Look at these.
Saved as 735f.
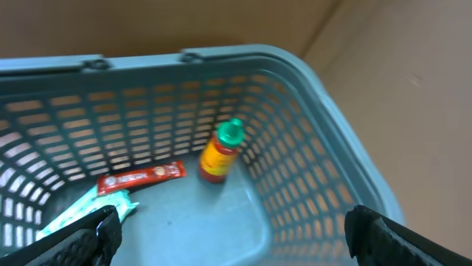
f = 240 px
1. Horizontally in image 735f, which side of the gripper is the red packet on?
left
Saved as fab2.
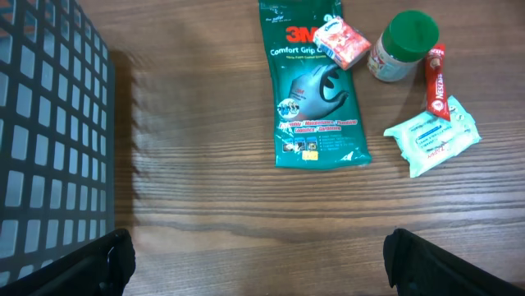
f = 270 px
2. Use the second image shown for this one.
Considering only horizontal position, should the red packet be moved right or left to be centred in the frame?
left
